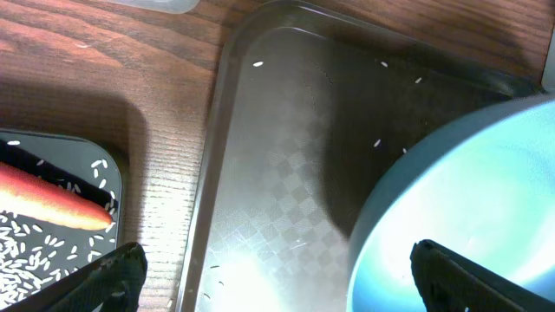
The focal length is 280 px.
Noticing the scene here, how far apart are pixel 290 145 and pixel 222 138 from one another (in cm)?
5.2

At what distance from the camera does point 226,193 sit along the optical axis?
0.21 m

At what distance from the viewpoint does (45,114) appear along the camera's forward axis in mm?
180

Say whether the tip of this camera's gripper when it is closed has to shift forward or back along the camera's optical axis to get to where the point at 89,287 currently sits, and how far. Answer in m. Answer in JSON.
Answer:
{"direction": "back", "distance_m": 0.027}

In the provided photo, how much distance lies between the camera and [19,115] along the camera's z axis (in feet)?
0.58

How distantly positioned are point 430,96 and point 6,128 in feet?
1.00

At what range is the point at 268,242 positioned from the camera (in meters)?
0.23

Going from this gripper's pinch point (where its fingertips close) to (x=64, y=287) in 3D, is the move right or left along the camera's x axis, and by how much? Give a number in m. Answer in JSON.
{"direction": "left", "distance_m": 0.048}

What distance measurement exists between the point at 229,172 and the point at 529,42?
0.29 meters

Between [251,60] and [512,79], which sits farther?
[512,79]

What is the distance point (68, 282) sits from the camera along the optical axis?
0.07 meters

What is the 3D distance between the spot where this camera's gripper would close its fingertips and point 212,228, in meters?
0.13

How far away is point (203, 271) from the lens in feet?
0.71

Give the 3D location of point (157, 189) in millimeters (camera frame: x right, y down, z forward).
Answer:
(-88, 24, 203)

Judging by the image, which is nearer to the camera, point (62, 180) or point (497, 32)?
point (62, 180)

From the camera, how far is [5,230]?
7.20 inches

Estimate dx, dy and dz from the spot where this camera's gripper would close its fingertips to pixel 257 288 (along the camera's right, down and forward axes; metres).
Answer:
(-0.018, 0.075, 0.136)

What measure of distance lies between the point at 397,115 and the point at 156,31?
19.1 centimetres

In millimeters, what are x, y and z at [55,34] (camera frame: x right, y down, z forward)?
(-139, -76, 174)

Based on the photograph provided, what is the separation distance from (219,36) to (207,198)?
11.6 cm

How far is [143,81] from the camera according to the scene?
0.19 meters

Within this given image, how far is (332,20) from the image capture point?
20.0 cm

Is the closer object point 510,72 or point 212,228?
point 212,228

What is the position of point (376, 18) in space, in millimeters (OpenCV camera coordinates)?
(75, -107, 216)

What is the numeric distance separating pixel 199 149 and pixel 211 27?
0.279 ft
